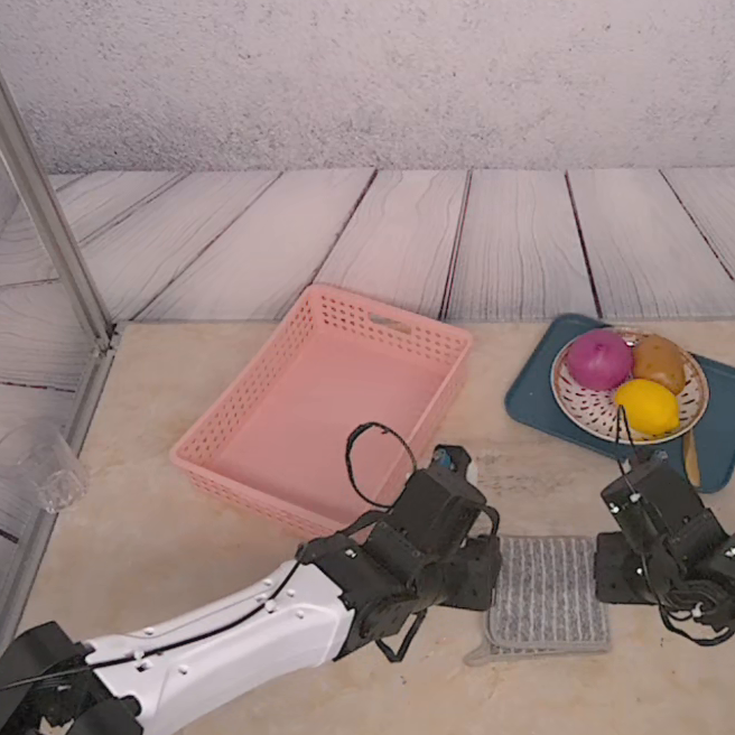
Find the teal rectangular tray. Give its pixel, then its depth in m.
(532, 398), 1.143 m
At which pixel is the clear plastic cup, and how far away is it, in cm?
(42, 457), 104.8 cm
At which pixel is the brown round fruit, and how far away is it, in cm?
(652, 355), 112.5 cm
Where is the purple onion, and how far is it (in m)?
(596, 360), 1.109 m
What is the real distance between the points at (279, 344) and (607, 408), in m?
0.446
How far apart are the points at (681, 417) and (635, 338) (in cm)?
13.7
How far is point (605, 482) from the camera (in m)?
1.063
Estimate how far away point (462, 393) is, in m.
1.152
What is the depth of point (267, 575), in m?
0.584
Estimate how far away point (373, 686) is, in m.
0.896
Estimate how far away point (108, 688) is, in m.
0.456
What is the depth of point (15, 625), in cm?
95.0
